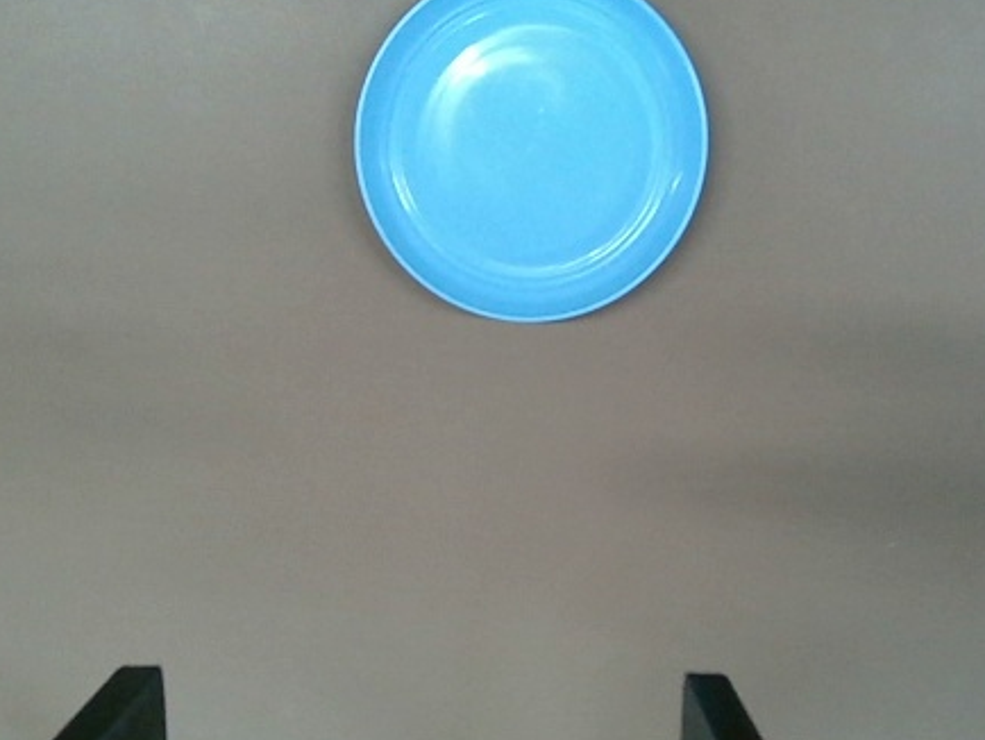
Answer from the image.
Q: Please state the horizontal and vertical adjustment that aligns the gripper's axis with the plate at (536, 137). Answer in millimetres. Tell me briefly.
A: You'd move 42 mm to the right and 153 mm up.
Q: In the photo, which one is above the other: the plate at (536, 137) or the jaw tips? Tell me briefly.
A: The plate at (536, 137) appears above the jaw tips in the photo.
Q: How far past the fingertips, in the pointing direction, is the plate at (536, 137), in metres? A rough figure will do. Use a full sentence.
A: Only counting the approach direction, the plate at (536, 137) is forward of the fingertip plane by 0.36 m.
